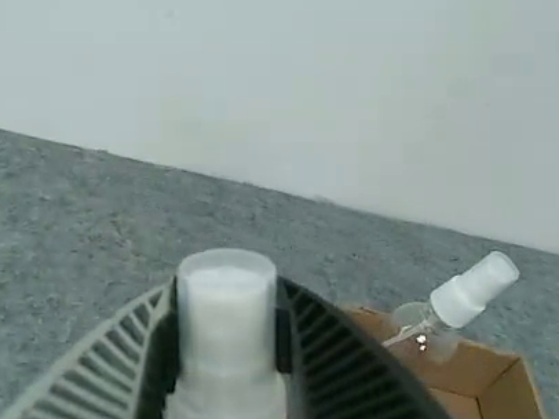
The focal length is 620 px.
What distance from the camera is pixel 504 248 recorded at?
0.683 meters

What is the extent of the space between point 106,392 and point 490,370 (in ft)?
1.422

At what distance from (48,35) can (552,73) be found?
17.64 inches

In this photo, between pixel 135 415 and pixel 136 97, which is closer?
pixel 135 415

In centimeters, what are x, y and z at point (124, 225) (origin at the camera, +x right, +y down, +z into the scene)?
(-12.2, 1.3, 48.7)

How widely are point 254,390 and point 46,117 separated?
500 mm

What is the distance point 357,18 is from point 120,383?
1.590 feet

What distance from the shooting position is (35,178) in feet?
1.616

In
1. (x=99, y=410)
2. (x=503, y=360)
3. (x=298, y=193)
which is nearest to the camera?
(x=99, y=410)

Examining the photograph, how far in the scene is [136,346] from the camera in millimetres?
106

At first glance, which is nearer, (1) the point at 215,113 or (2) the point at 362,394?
(2) the point at 362,394

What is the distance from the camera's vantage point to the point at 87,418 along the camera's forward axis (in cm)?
9.0

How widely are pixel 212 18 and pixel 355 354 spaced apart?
46.7 cm

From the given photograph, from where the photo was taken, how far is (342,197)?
651mm

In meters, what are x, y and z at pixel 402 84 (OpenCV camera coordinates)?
(0.113, -0.115, 0.575)

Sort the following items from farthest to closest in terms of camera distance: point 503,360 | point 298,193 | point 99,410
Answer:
point 298,193 > point 503,360 > point 99,410

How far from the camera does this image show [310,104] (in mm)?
583

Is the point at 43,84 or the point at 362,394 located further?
the point at 43,84

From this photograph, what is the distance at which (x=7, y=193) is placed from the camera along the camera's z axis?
47.0 cm

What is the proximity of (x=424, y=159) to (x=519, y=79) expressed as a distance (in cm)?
11.4

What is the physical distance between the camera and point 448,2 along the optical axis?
529 millimetres

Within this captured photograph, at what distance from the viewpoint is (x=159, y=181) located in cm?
54.4

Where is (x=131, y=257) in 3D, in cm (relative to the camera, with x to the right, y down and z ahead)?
(-11.1, 3.6, 46.3)
